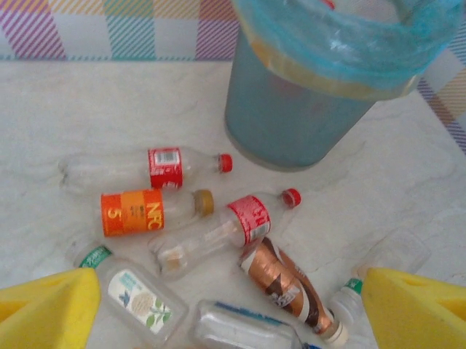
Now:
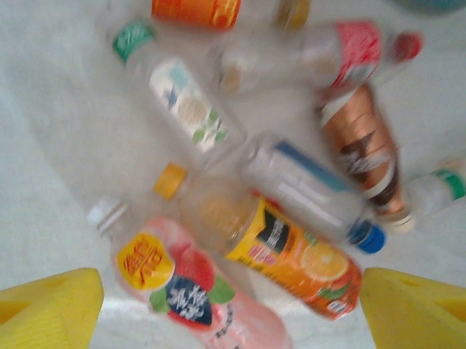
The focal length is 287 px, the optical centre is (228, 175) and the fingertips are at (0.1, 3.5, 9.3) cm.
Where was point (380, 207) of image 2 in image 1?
[314, 328]
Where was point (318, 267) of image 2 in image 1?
out of view
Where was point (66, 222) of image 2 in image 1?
out of view
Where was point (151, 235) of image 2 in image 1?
out of view
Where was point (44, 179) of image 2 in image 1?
out of view
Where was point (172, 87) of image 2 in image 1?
[125, 290]
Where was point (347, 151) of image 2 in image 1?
[270, 292]
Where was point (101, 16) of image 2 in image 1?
[69, 250]
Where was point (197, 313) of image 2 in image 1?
out of view
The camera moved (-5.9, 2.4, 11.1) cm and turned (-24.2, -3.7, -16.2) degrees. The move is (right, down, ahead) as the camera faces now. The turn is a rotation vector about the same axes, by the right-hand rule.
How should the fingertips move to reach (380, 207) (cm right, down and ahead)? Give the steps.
Same point in image 1: (314, 328)
Lens distortion: small
Corrected for the turn = (314, 328) rotated by (24.2, 3.7, 16.2) degrees = (297, 215)
Parallax in x = 297 − 380 = -83 px
Pixels from centre = 297 − 228 = 69 px
Depth = (focal length × move right − pixels from centre × move ahead) ÷ parallax = (287 × (-5.9) − 69 × 11.1) ÷ (-83) = (-1693.3 − 765.9) ÷ (-83) = -2459.2 ÷ (-83) = 29.6 cm
Right of the camera ≈ 15.8 cm
Down from the camera ≈ 3.4 cm
From the fingertips = (right, down, depth) − fingertips = (15.8, 3.4, 29.6) − (0.1, 3.5, 9.3) = (15.7, -0.1, 20.3) cm
Between the fingers? no
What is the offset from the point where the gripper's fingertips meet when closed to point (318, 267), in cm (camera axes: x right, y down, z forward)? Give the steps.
Same point in image 1: out of view, so can't triangulate
Estimated depth ≈ 24.2 cm
Right of the camera = (x − centre x) × depth ÷ focal length = (318 − 228) × 24.2 ÷ 287 = 7.6 cm
Down from the camera = (y − centre y) × depth ÷ focal length = (267 − 175) × 24.2 ÷ 287 = 7.8 cm
From the fingertips = (right, down, depth) − fingertips = (7.6, 7.8, 24.2) − (0.1, 3.5, 9.3) = (7.5, 4.3, 14.9) cm
Between the fingers? no
